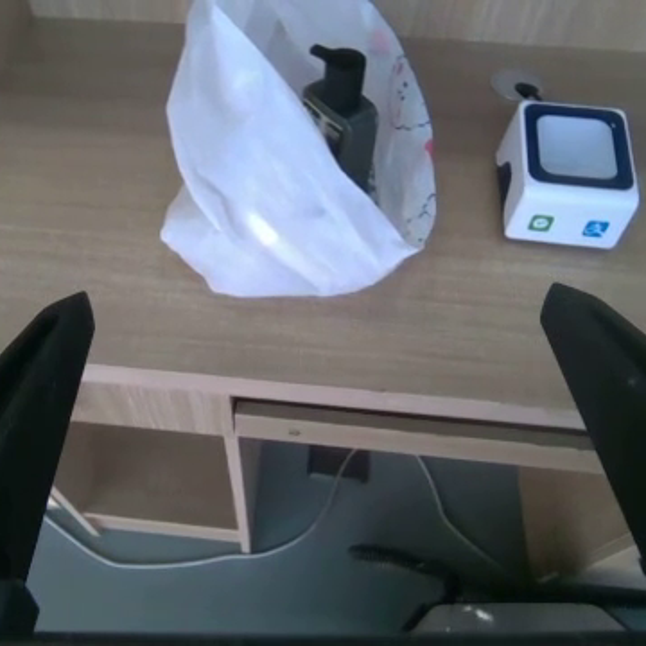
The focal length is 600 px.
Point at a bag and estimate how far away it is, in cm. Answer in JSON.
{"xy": [279, 230], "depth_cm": 43.2}
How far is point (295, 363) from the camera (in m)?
0.44
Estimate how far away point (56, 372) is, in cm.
10.7
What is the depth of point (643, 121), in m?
0.60
